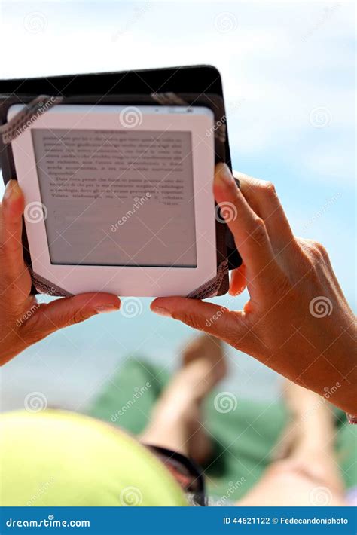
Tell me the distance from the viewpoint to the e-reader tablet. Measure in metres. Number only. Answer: 0.56
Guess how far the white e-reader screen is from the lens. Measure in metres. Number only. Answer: 0.56
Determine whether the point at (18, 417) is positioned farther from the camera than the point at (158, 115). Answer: yep
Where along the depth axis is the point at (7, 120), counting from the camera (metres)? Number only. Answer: 0.54
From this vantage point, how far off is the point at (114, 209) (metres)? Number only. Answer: 0.57
